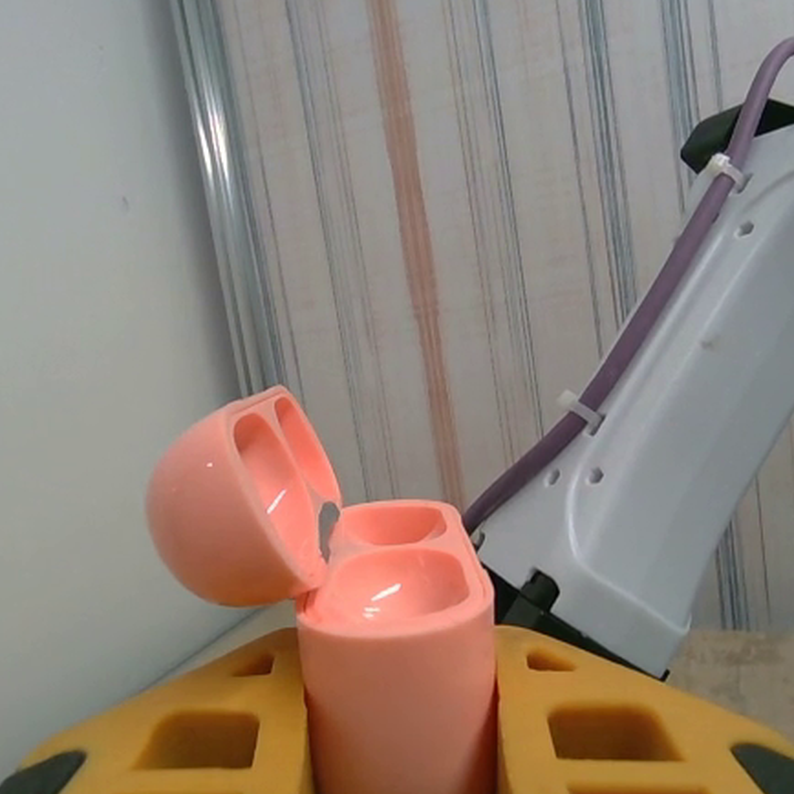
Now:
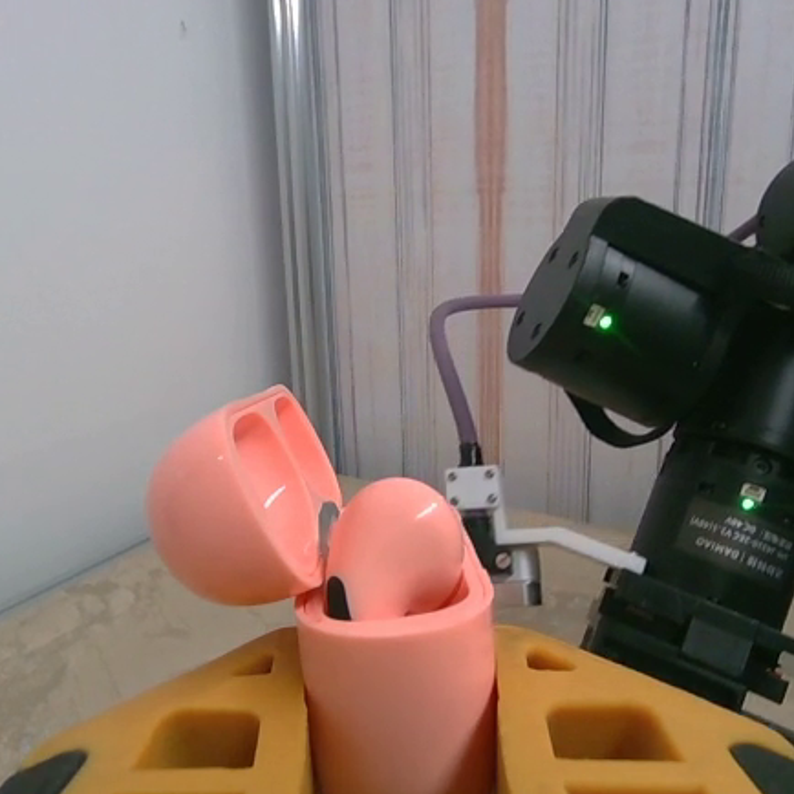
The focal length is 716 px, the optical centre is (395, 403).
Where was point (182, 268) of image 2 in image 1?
[144, 421]
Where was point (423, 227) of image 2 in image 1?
[369, 355]
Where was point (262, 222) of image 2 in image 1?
[218, 366]
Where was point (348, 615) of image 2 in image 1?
moved
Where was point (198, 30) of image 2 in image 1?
[139, 203]
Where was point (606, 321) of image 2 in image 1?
moved
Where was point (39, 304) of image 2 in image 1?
[8, 479]
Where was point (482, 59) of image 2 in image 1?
[401, 200]
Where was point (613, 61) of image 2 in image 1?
[518, 190]
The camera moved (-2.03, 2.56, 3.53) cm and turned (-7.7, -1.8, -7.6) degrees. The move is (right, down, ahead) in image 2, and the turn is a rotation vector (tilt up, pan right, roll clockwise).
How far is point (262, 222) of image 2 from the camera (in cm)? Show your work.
In image 1: (218, 366)
Lens distortion: small
With the camera's turn undone = (218, 366) rotated by (7.7, 1.8, 7.6) degrees = (252, 247)
Disparity in y = 247 − 222 = 25 px
Pixels from centre = 247 − 403 = -156 px
Depth = (focal length × move down − pixels from centre × move ahead) / disparity = (716 × 2.56 − (-156) × 3.53) / 25 = (1832.96 − (-550.68)) / 25 = 2383.64 / 25 = 95.3 cm
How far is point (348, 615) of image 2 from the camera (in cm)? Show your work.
In image 1: it moved, so can't triangulate
Depth by eye ≈ 7.2 cm
